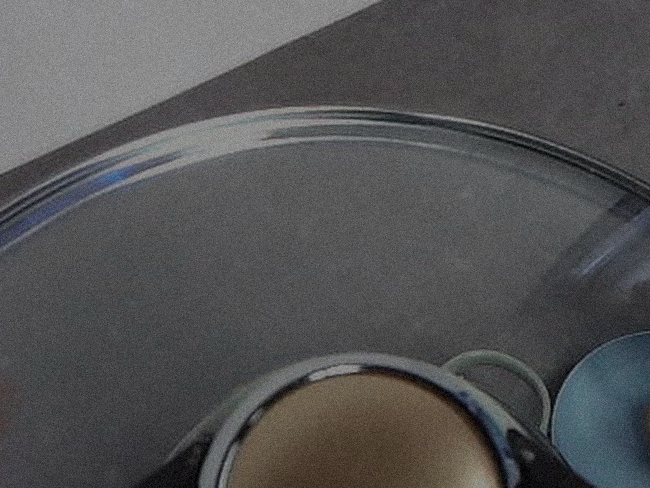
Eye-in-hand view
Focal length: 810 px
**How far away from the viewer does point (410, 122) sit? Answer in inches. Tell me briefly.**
The camera is 8.2 in from point (410, 122).

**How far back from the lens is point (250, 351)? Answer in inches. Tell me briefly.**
Around 7.1 in.

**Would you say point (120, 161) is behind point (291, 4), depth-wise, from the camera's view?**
No.

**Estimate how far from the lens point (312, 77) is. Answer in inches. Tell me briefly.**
Looks like 34.2 in.

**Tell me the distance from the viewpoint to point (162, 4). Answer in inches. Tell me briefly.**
I'd say 31.1 in.

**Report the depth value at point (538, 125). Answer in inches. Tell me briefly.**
Roughly 31.1 in from the viewpoint.

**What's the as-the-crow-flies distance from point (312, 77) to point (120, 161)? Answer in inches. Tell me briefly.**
Best guess: 26.8 in.

